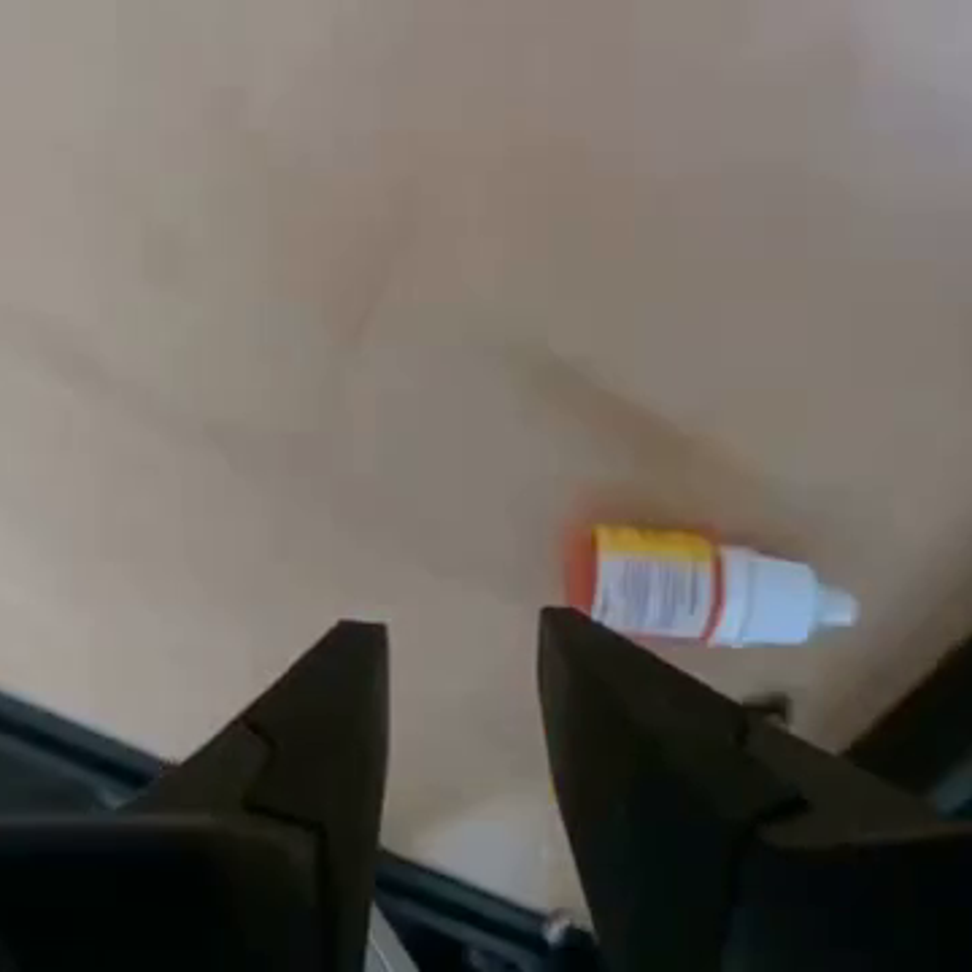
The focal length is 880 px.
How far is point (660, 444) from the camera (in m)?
0.145
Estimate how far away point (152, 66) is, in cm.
12.8
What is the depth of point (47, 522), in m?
0.170
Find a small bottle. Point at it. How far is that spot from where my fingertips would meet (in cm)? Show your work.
Where the fingertips would meet: at (465, 638), depth ≈ 10.9 cm
Small bottle: at (665, 584), depth ≈ 14.7 cm
Ahead = object depth − fingertip depth = 14.7 − 10.9 = 3.8 cm
Right of the fingertips ≈ 3.7 cm
Down from the fingertips ≈ -0.3 cm
Straight-line distance = √(ahead² + right² + down²) = √(3.8² + 3.7² + (-0.3)²) = 5.3 cm
